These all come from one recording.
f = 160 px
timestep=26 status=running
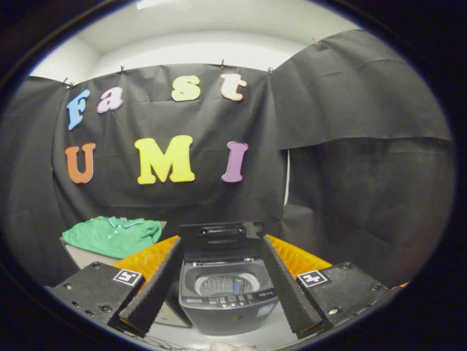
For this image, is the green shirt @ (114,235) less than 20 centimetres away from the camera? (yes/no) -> no
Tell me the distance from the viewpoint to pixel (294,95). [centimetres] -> about 74.3 centimetres
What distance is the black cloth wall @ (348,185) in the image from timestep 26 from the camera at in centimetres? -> about 57.4 centimetres
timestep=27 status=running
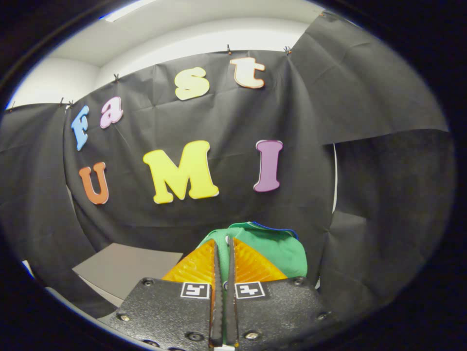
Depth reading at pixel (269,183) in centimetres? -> about 71.5 centimetres
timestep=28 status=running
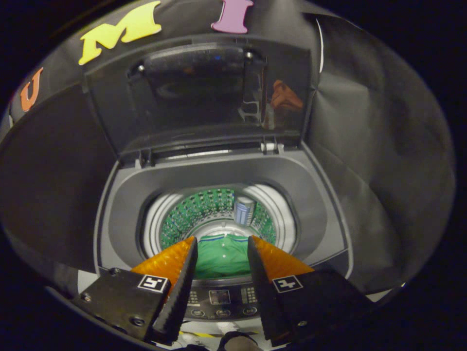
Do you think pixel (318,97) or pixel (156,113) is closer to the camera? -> pixel (156,113)
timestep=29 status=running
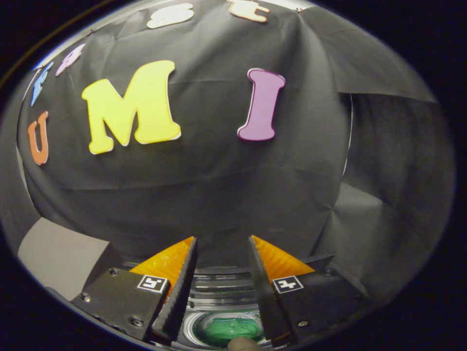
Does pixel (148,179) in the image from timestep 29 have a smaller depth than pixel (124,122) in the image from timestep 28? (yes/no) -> no
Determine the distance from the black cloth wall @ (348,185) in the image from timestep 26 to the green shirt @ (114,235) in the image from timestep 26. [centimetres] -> about 97.5 centimetres
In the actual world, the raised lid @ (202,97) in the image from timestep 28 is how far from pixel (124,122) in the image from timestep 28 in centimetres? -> about 13.8 centimetres
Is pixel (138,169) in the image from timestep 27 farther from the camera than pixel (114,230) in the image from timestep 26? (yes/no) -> yes
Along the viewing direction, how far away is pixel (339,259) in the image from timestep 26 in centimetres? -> about 55.6 centimetres
